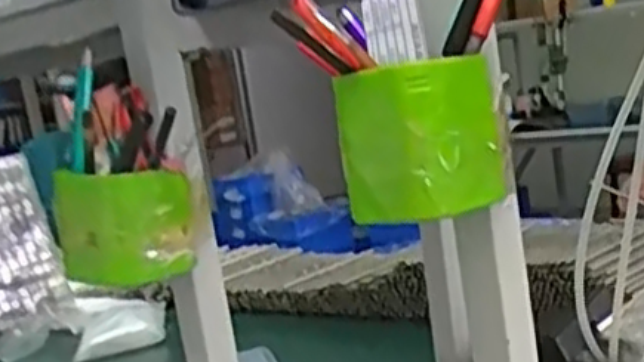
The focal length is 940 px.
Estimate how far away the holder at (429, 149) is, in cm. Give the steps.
Edge pixels: (339, 150), (503, 127)
Real size: about 9.3 cm
Apparent size = sqrt((503 - 339)^2 + (150 - 127)^2) = 166 px
Depth = focal length * real size / apparent size = 940 * 9.3 / 166 = 52.7 cm
